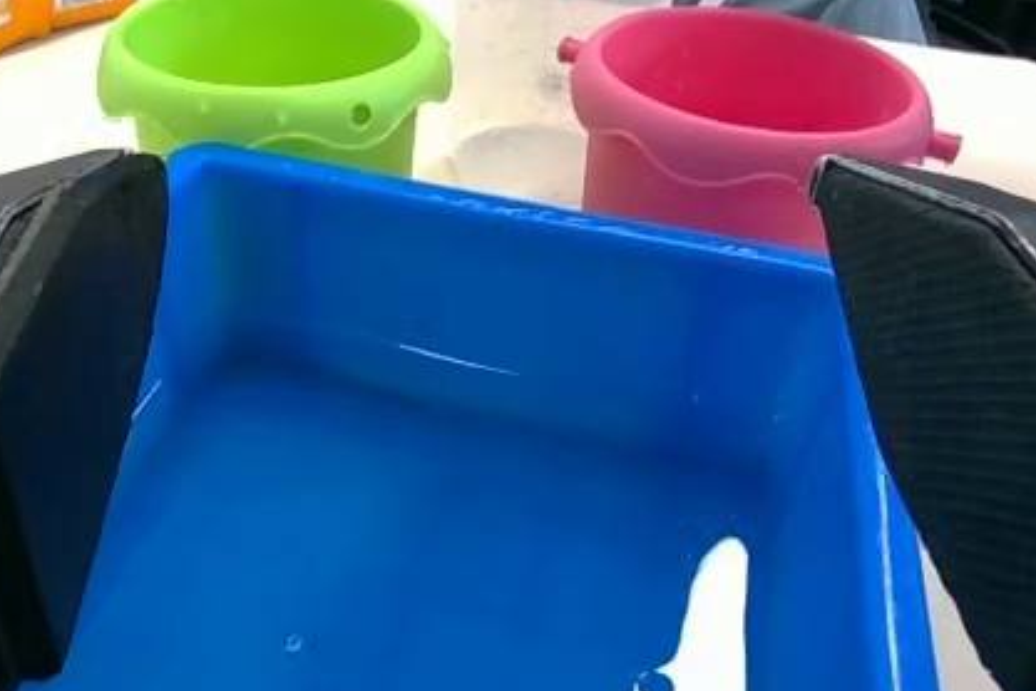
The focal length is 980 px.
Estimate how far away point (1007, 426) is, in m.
0.067
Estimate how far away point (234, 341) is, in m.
0.293
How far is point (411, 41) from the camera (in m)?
0.336
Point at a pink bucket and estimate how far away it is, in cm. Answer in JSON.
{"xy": [714, 160], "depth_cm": 27.5}
